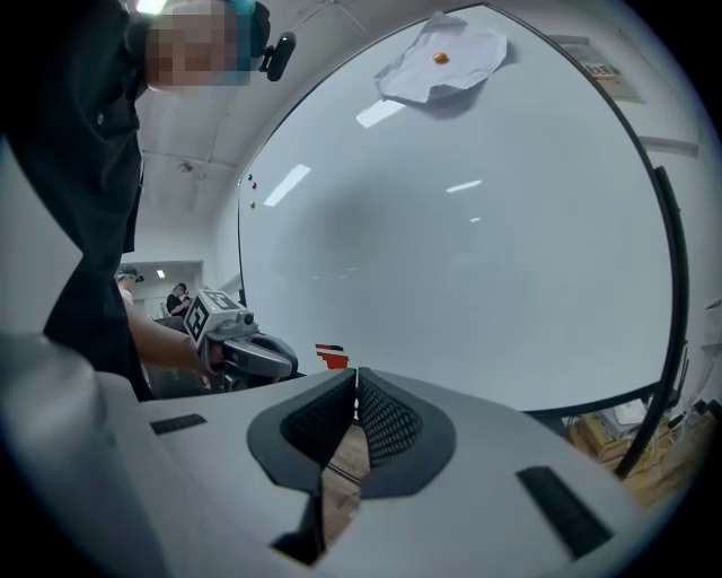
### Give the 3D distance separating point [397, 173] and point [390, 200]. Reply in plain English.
Close to 49 mm.

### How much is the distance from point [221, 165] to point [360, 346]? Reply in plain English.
approx 3381 mm

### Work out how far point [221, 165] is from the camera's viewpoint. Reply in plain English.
1865 mm.

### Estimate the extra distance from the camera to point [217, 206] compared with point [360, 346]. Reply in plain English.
About 2195 mm.

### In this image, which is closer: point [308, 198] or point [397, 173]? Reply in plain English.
Going with point [397, 173].

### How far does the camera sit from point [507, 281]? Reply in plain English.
The camera is 181 mm from point [507, 281].

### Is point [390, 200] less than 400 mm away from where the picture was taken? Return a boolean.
True

